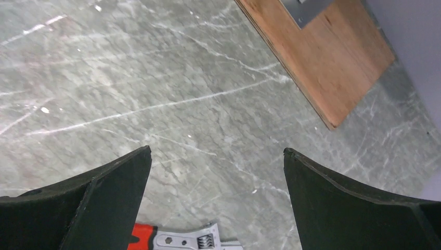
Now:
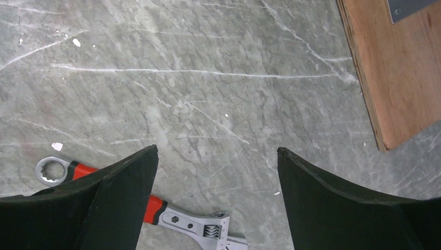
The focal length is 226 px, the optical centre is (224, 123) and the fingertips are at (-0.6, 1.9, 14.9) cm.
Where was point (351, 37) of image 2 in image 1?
[272, 47]
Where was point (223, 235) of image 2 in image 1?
[216, 242]
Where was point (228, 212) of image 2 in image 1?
[215, 221]
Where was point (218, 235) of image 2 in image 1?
[212, 244]
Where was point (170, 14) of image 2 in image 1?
[119, 67]
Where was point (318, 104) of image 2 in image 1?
[265, 106]
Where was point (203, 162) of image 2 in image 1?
[180, 181]
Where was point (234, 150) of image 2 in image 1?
[204, 164]
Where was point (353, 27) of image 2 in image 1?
[271, 39]
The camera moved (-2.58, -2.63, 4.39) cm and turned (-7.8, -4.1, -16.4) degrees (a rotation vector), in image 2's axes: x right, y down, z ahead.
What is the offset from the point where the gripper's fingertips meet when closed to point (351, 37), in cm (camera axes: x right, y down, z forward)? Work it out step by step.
In image 1: (272, 47)
Lens distortion: small
With the camera's turn undone = (272, 47) rotated by (7.8, 4.1, 16.4) degrees = (318, 30)
Disparity in x = 318 - 351 = -33 px
Pixels from centre = 318 - 224 = 94 px
Depth = (focal length * move right - pixels from centre * move ahead) / disparity = (226 * (-2.58) - 94 * 4.39) / (-33) = (-583.08 - 412.66) / (-33) = -995.74 / (-33) = 30.2 cm
Right of the camera ≈ 17.1 cm
Down from the camera ≈ -11.6 cm
From the fingertips = (right, down, depth) - fingertips = (17.1, -11.6, 30.2) - (-0.6, 1.9, 14.9) = (17.7, -13.5, 15.3) cm
Is that point where the fingertips would close? no
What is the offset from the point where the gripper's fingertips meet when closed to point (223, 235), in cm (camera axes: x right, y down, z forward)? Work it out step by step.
In image 1: (216, 242)
Lens distortion: small
With the camera's turn undone = (216, 242) rotated by (7.8, 4.1, 16.4) degrees = (205, 201)
Disparity in y = 201 - 235 = -34 px
Pixels from centre = 201 - 123 = 78 px
Depth = (focal length * move down - pixels from centre * move ahead) / disparity = (226 * (-2.63) - 78 * 4.39) / (-34) = (-594.38 - 342.42) / (-34) = -936.8 / (-34) = 27.6 cm
Right of the camera = (x - centre x) * depth / focal length = (223 - 224) * 27.6 / 226 = -0.1 cm
Down from the camera = (y - centre y) * depth / focal length = (235 - 123) * 27.6 / 226 = 13.7 cm
From the fingertips = (right, down, depth) - fingertips = (-0.1, 13.7, 27.6) - (-0.6, 1.9, 14.9) = (0.5, 11.8, 12.7) cm
Is that point where the fingertips would close? no
